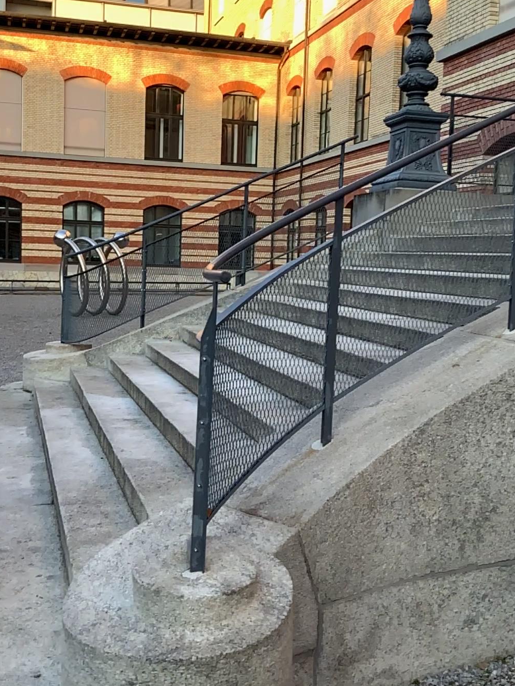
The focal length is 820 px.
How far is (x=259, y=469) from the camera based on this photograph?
3.15 metres

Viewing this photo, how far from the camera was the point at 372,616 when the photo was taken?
3146 millimetres

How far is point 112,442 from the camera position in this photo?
4665 millimetres

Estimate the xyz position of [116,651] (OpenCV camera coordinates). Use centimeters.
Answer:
(-38, 83, 226)

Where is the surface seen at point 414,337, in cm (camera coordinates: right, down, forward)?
(67, -2, 352)

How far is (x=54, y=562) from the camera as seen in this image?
3552mm

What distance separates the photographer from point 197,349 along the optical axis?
8.76 feet

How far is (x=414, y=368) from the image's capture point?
142 inches

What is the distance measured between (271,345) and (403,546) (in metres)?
0.93

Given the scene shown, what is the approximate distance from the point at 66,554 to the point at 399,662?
1.45 meters

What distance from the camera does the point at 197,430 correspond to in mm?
2420

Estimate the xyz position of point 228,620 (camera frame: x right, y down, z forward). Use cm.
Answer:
(-8, 76, 228)

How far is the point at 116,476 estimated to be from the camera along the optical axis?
4.15m

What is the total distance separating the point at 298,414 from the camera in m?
3.18
